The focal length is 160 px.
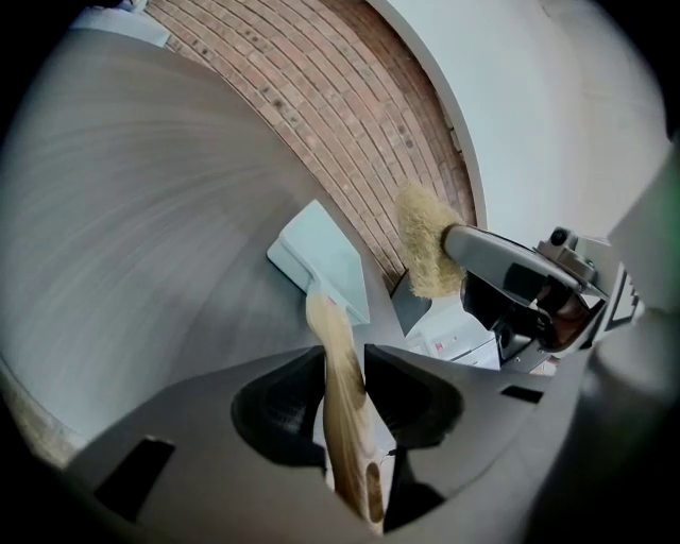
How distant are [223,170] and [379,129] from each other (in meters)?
0.665

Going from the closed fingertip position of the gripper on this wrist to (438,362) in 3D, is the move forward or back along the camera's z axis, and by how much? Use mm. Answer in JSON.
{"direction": "back", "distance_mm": 49}

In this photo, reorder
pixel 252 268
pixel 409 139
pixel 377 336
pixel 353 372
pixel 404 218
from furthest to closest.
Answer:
pixel 409 139, pixel 377 336, pixel 252 268, pixel 404 218, pixel 353 372

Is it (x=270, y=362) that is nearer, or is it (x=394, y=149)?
(x=270, y=362)

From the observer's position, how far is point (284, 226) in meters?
0.222

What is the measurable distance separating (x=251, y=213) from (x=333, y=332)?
16.6 cm

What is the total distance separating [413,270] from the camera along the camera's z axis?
120 millimetres

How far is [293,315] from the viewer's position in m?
0.154

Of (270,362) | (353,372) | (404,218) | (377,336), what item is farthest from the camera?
(377,336)

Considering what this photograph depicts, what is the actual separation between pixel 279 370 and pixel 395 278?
3.543 ft

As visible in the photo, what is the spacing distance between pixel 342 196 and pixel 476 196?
0.705m

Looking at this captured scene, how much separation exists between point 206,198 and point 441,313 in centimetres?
143.1

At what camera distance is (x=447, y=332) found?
1.240 m

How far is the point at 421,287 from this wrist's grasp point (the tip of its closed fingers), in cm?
6.7

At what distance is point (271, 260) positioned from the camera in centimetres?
16.4

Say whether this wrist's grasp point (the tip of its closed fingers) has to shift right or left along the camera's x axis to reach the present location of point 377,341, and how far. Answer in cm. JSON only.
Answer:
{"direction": "right", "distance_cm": 6.4}

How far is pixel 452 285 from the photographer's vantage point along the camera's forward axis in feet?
0.382

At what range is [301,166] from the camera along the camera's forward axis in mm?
534

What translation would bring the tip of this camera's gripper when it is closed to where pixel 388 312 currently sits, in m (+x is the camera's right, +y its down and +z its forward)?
(0.142, 0.089, 0.398)

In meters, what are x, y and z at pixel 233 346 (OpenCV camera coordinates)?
(-0.071, 0.050, 0.087)

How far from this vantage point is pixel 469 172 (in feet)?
1.963

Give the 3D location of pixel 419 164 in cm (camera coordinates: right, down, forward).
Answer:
(35.6, -49.3, 62.8)

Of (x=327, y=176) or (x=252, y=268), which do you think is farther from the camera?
(x=327, y=176)

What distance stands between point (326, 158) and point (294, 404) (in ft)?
2.450

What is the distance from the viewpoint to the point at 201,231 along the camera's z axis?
0.102 m

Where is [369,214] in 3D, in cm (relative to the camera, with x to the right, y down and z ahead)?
(13.2, -27.7, 76.6)

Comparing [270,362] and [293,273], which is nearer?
[270,362]
